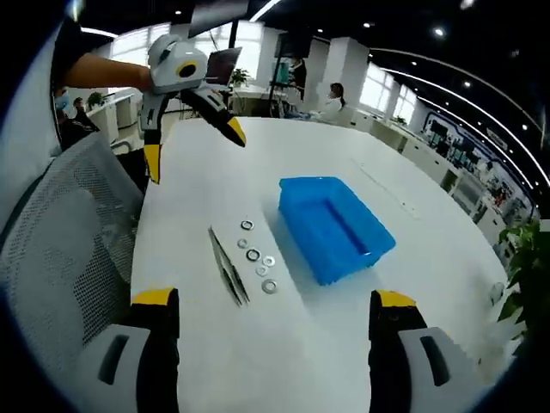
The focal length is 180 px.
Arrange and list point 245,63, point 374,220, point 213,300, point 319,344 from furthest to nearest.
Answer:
point 245,63, point 374,220, point 213,300, point 319,344

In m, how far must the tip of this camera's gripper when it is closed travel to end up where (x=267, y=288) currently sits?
0.076

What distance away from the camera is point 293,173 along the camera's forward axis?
1.349ft

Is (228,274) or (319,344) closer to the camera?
(319,344)

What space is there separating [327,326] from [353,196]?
0.677 feet

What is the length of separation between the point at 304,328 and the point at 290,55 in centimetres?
214.7

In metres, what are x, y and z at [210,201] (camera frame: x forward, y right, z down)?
(0.293, -0.114, -0.015)

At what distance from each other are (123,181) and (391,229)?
514mm

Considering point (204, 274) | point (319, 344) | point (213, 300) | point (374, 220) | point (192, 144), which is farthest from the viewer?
point (192, 144)

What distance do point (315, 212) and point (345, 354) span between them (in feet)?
0.745

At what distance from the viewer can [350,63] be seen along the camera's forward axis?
301.2 centimetres

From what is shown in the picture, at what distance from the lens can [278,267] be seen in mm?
220

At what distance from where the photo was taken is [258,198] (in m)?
0.320

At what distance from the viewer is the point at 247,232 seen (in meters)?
0.256

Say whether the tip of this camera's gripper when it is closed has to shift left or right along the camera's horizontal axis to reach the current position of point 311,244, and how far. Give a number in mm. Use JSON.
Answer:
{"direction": "right", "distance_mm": 38}

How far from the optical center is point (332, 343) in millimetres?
150

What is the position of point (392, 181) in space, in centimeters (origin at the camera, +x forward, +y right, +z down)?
(49.9, 37.3, -9.6)

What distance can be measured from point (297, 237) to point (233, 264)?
9.6cm

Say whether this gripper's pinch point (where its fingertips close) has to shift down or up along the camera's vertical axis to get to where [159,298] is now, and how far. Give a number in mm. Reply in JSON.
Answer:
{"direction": "up", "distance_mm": 17}

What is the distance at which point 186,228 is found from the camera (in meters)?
0.240

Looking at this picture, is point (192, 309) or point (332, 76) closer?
point (192, 309)

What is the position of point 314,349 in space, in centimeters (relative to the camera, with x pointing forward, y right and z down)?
(14.4, 3.8, 14.3)

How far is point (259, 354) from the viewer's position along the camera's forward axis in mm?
135

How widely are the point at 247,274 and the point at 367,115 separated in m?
3.276

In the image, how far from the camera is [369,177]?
474mm

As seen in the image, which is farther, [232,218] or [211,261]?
[232,218]

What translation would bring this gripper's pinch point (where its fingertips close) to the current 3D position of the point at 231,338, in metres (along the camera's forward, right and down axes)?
(0.018, -0.049, 0.065)
